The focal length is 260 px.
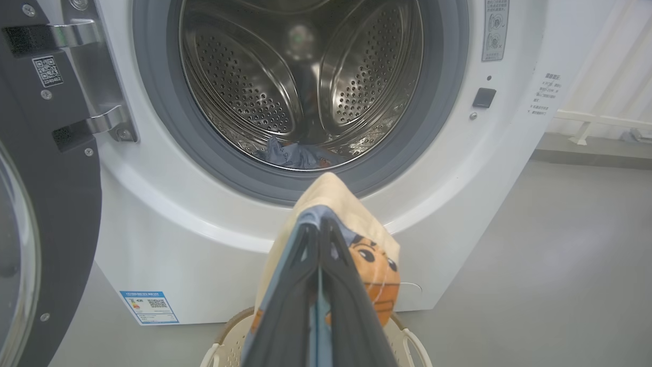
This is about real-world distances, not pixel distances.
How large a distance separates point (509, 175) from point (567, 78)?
0.432 ft

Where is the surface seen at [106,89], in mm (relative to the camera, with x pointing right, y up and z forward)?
(-206, 89, 236)

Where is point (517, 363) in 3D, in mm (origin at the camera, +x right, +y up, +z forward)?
(377, -356, 502)

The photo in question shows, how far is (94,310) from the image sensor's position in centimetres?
49.7

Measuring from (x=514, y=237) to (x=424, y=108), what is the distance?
0.725 meters

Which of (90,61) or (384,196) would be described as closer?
(90,61)

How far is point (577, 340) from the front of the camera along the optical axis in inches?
21.55

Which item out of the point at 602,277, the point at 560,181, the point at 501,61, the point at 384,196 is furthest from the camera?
the point at 560,181

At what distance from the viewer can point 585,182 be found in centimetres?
113.7

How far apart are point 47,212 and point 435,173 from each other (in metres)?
0.398

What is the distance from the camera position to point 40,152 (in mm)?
176

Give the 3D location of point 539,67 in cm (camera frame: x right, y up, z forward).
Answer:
(22.7, 12.4, 26.8)

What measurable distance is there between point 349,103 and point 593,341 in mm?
769

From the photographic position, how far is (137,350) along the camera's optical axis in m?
0.462

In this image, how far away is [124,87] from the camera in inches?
9.60

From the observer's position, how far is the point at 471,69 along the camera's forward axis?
280 mm

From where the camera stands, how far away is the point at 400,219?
1.277 feet

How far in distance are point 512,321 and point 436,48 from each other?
2.027ft

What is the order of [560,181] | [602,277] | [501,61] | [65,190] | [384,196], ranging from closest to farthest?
[65,190] → [501,61] → [384,196] → [602,277] → [560,181]

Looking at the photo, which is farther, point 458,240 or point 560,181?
point 560,181

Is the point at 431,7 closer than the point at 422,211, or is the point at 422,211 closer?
the point at 431,7

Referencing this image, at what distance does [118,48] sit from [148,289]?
0.344 metres

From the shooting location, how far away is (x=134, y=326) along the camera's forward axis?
49.1 centimetres
